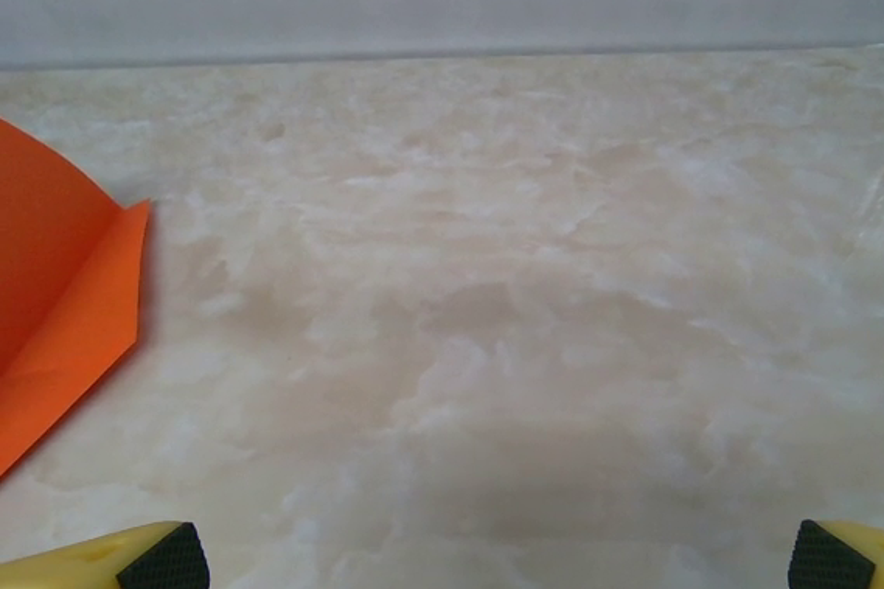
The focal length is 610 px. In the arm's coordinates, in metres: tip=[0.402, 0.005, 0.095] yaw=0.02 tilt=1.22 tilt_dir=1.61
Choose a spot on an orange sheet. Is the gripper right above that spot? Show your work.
Orange sheet: at (70, 244)
Going straight down, the gripper lands: below the picture
Error right in the picture ≈ -0.186 m
Error up in the picture ≈ 0.165 m
Picture right, in the arm's axes = (cos(yaw), sin(yaw)) = (cos(0.02), sin(0.02)) = (1.000, 0.020)
Picture up, in the arm's axes = (-sin(yaw), cos(yaw)) = (-0.020, 1.000)
Move = error right × picture right + error up × picture up = -0.186 × (1.000, 0.020) + 0.165 × (-0.020, 1.000) = (-0.189, 0.161) m
Goal = tip + move = (0.402, 0.005) + (-0.189, 0.161) = (0.213, 0.166) m
Distance to move = √((-0.189)² + 0.161²) = 0.248 m
Lined up (within 0.02 m)? 0.248 ≥ 0.02, so no
